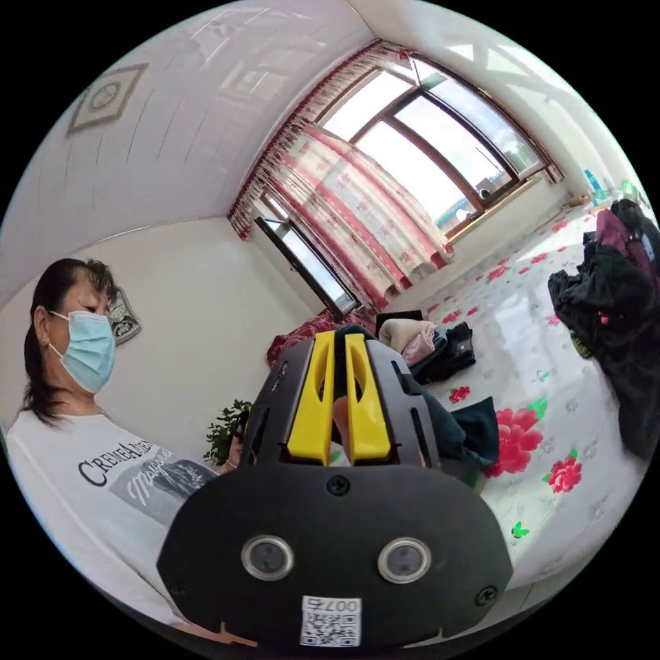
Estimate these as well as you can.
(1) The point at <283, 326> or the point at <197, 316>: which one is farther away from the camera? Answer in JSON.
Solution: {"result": "point at <283, 326>"}
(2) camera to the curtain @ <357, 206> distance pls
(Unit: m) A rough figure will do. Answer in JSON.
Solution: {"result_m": 1.9}
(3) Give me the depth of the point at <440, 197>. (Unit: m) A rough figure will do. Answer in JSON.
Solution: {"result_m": 1.6}
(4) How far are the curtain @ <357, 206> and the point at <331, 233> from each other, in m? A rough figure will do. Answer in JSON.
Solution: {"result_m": 0.5}
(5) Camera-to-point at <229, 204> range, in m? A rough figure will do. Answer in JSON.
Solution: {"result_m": 2.2}
